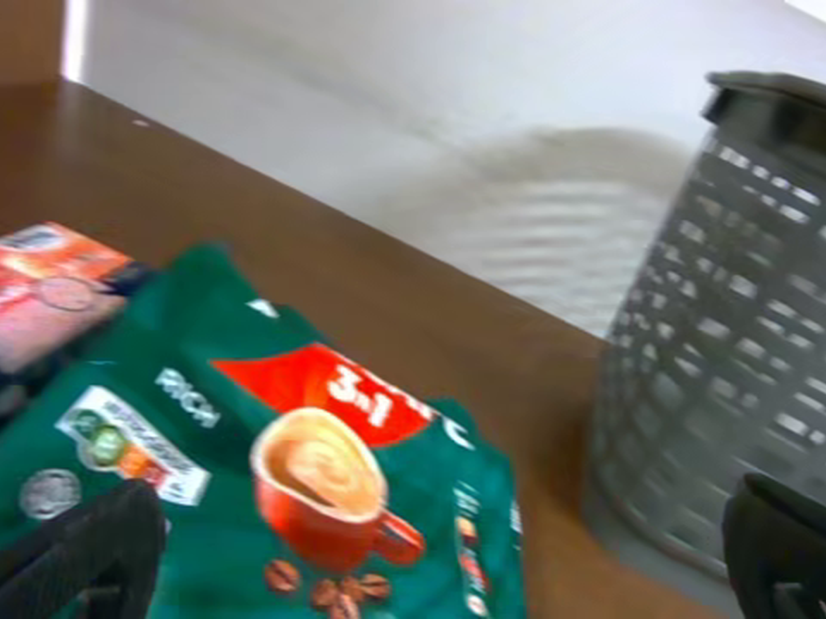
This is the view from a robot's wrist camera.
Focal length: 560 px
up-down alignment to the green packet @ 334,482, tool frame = down: 8 cm
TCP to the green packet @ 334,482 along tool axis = 9 cm
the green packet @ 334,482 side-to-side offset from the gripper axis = left: 5 cm
